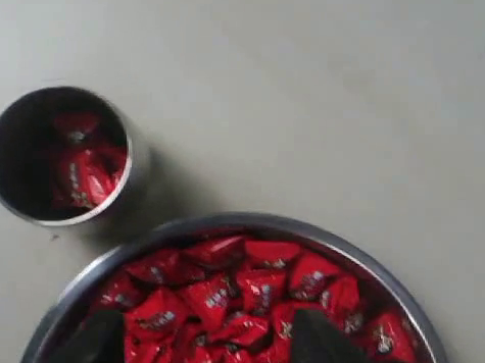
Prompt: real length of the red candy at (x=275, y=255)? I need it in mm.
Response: 27

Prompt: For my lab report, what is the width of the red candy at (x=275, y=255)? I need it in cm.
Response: 1.5

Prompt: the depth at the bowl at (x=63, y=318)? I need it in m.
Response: 0.264

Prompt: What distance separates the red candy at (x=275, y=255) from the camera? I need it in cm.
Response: 27.1

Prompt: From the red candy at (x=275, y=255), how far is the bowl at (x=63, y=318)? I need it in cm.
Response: 11.6

